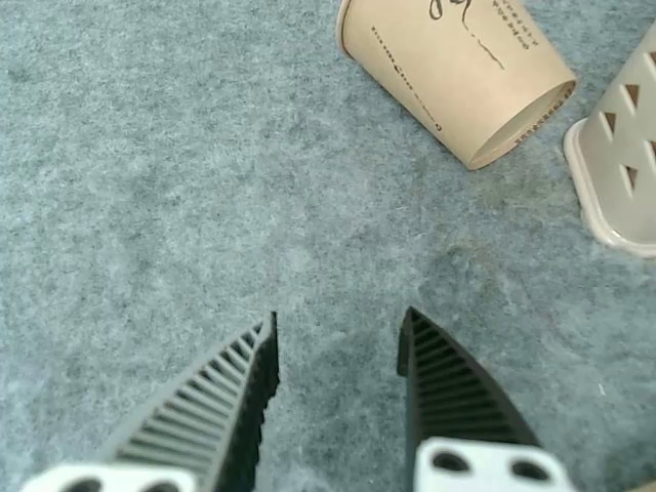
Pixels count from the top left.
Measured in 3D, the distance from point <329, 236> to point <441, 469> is 12.0 centimeters.
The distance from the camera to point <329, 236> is 18.9 centimeters.
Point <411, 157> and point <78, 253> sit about 14.5 centimeters from each other.
